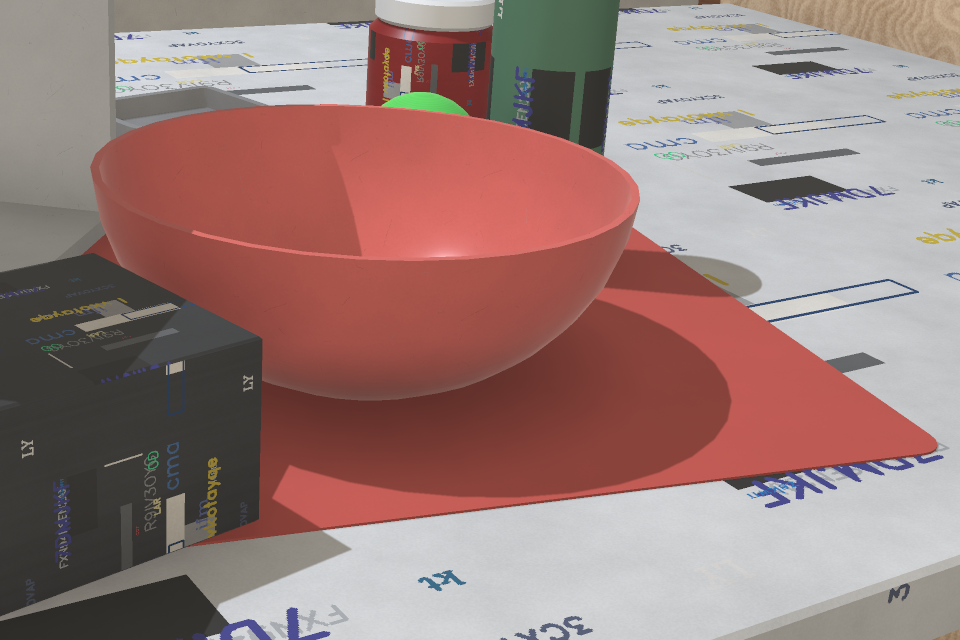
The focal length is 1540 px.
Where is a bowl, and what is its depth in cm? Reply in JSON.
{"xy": [369, 210], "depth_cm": 65.0}
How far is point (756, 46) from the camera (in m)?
1.23
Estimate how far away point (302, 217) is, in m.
0.64
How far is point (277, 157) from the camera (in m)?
0.64
